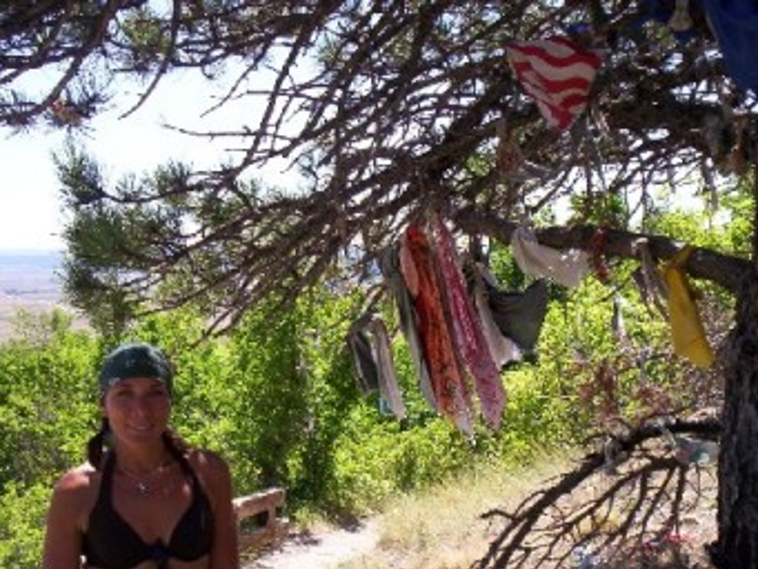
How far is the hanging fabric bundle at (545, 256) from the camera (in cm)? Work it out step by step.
Edges: (510, 241), (587, 274)
True size ≈ 34.6 cm
Size in pixels = √((587 − 510)² + (274 − 241)²) = 84 px
Focal length ≈ 1010 px
Depth = focal length × true size / size in pixels = 1010 × 34.6 / 84 = 416.0 cm
